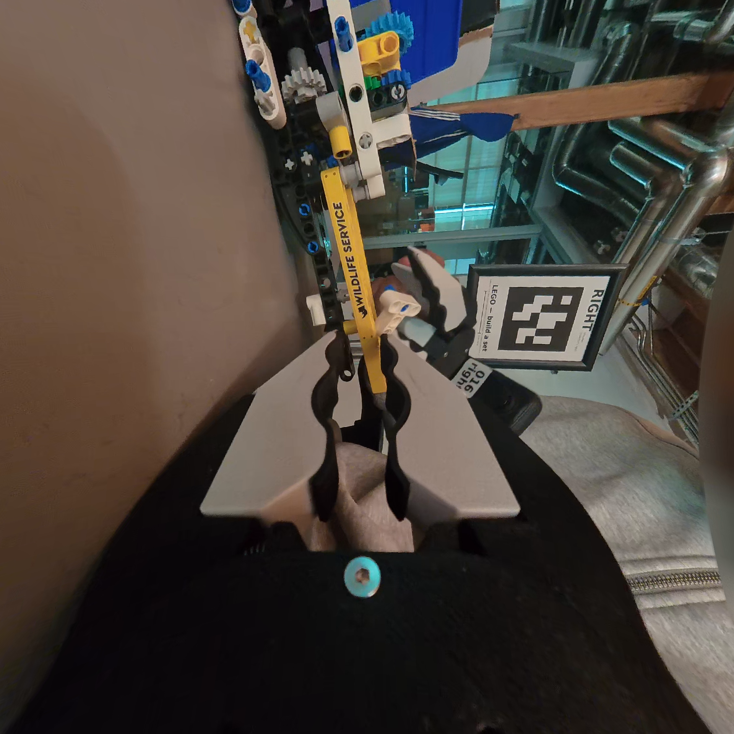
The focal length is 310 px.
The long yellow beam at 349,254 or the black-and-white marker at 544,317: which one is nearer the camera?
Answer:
The long yellow beam.
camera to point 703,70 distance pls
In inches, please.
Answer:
About 77.4 inches.
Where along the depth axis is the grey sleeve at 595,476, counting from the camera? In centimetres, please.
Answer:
About 26.9 centimetres.
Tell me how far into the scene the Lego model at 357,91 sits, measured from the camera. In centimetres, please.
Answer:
About 11.2 centimetres.
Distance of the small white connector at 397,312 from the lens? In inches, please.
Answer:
About 5.9 inches.
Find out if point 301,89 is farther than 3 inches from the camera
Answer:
Yes.
